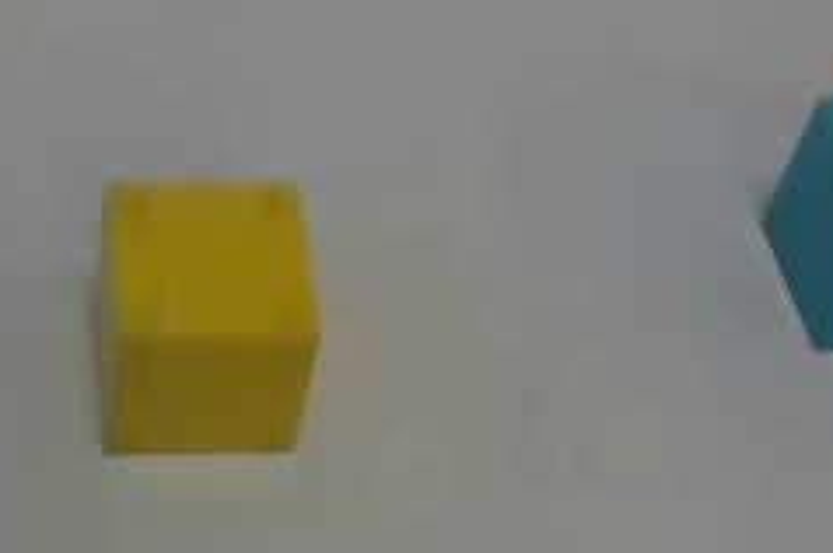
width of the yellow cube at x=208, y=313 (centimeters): 4
